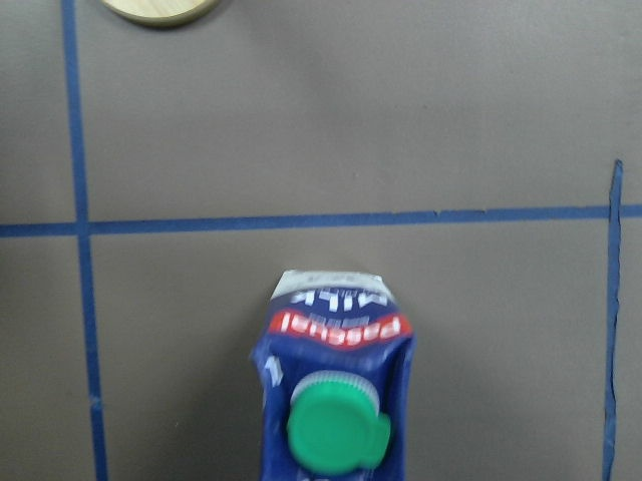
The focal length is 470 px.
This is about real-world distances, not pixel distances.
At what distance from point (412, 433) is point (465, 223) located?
16.8cm

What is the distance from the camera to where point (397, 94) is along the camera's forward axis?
13.46 inches

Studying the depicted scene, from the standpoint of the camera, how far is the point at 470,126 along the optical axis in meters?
0.344

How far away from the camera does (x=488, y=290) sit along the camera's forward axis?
355 millimetres

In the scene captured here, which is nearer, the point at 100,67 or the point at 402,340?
the point at 402,340

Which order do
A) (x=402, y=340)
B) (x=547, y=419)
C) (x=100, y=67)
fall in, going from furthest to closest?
1. (x=547, y=419)
2. (x=100, y=67)
3. (x=402, y=340)

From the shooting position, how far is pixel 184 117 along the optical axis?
0.343 meters

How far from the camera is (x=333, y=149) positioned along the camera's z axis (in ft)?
1.133

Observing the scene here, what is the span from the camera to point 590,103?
13.49 inches

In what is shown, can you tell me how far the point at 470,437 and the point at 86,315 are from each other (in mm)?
311

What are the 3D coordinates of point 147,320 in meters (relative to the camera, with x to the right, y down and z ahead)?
(-0.132, 0.059, 0.356)

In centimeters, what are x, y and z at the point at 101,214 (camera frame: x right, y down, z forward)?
(-16.4, -2.1, 34.9)

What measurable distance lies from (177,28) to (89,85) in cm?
7.7

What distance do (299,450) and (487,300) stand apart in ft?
0.772

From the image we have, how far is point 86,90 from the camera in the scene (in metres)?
0.342

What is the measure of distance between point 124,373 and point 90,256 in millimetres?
94

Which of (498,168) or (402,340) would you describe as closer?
(402,340)

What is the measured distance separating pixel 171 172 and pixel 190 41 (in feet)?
0.315

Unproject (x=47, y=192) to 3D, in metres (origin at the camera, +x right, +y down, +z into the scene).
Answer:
(-0.204, -0.038, 0.348)

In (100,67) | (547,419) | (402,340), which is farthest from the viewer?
(547,419)

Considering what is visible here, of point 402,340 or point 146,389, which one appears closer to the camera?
point 402,340

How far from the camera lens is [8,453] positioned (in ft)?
1.197

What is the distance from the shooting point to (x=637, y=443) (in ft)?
1.197
